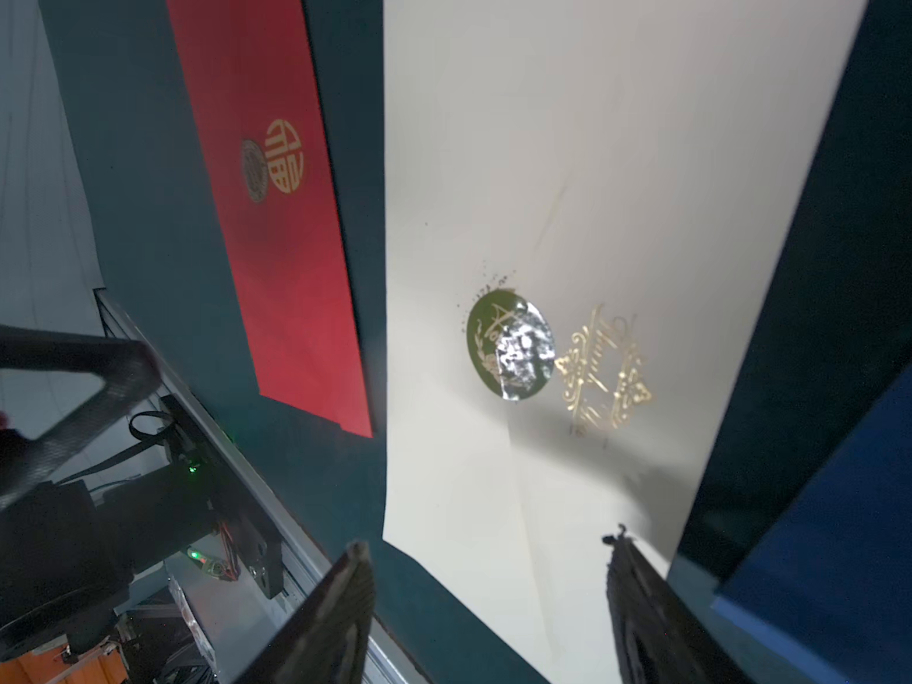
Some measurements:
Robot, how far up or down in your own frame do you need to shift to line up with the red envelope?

Up by 119 millimeters.

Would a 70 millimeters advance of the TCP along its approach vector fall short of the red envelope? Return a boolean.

True

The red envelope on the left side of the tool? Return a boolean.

True

